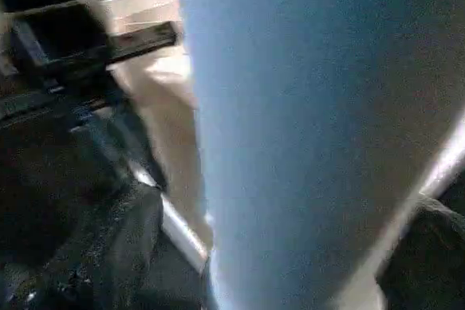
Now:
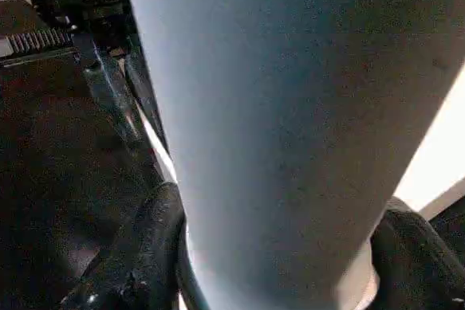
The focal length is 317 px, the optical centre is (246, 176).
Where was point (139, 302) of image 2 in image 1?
on the gripper
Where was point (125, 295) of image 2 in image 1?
on the gripper
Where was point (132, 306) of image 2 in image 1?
on the gripper
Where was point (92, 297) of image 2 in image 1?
on the gripper
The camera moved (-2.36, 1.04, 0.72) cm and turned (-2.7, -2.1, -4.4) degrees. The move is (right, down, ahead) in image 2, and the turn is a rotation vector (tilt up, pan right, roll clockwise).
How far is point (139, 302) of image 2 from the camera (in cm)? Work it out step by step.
In image 1: it moves with the camera, so can't triangulate
Estimated depth ≈ 6.4 cm
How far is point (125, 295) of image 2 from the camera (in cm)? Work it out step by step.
In image 1: it moves with the camera, so can't triangulate
Estimated depth ≈ 6.2 cm
